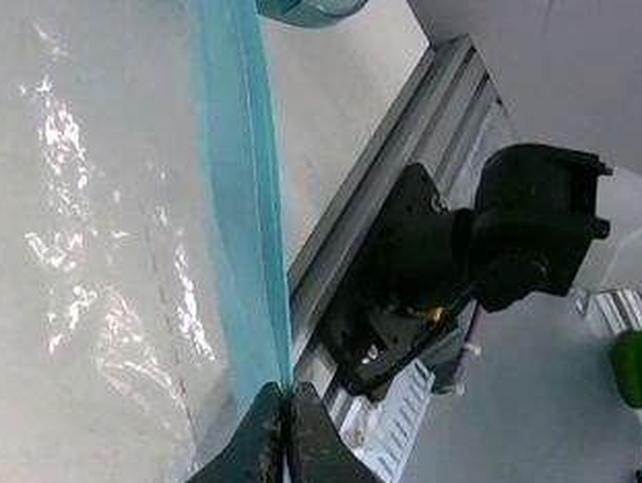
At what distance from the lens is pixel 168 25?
18.03 inches

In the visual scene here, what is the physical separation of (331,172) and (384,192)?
0.183 ft

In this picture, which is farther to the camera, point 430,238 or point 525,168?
point 430,238

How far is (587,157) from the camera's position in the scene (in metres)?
0.473

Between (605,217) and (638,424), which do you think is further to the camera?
(638,424)

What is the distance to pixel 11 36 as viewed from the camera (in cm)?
37.9

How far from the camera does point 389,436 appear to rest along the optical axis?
0.523 m

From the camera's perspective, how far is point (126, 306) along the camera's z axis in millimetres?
392

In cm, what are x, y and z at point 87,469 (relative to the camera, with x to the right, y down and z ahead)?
(-10.4, 10.2, 34.9)

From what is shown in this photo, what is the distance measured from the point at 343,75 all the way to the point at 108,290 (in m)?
0.281

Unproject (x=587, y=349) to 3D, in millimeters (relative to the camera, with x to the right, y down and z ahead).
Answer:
(275, 113, 837)

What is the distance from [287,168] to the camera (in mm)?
516

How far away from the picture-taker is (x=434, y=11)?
77.9 centimetres

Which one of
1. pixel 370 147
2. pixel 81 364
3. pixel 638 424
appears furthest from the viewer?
pixel 638 424

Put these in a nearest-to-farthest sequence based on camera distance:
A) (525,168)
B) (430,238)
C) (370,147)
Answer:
(525,168) → (430,238) → (370,147)

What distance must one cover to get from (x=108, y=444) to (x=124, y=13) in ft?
0.749

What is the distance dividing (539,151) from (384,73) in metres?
0.197

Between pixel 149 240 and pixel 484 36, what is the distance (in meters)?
0.474

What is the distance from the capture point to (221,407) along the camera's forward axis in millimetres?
415

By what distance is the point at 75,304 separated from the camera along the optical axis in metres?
0.370

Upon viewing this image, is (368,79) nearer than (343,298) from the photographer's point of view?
No

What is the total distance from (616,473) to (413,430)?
382 millimetres

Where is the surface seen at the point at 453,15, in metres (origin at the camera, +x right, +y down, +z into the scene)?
(0.123, -0.210, 0.774)
